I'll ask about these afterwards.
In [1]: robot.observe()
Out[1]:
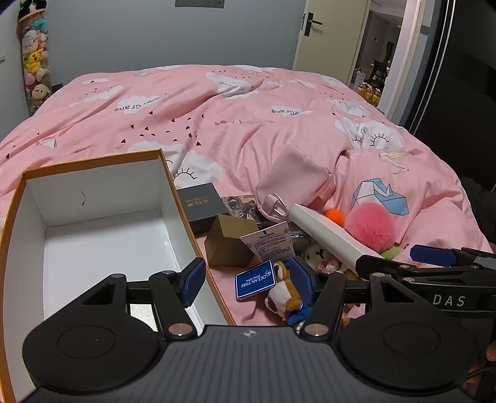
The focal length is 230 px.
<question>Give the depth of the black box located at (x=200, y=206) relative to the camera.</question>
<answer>About 34.3 cm.</answer>
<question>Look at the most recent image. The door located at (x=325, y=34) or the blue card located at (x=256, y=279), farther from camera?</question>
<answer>The door.</answer>
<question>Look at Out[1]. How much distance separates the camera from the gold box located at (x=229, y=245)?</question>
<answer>About 29.2 cm.</answer>
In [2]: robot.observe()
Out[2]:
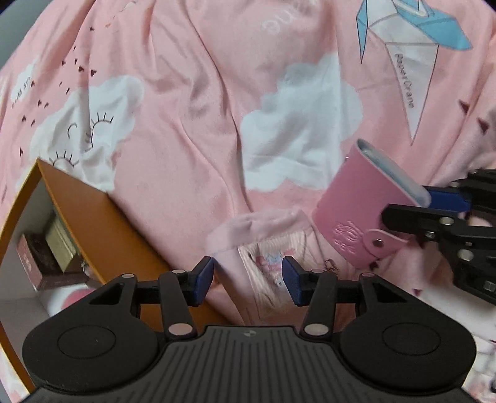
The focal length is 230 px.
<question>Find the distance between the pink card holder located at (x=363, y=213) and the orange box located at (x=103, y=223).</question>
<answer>About 22.0 cm.</answer>
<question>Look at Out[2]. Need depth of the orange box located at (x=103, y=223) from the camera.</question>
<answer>About 18.3 cm.</answer>
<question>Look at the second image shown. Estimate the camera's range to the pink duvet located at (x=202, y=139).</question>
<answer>About 22.0 cm.</answer>
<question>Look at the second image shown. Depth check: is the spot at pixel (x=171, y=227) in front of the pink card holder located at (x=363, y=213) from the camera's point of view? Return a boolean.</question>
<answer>False</answer>
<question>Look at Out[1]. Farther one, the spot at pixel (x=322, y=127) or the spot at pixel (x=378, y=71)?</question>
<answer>The spot at pixel (x=378, y=71).</answer>
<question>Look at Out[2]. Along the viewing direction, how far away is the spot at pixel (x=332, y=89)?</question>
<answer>About 18.9 cm.</answer>
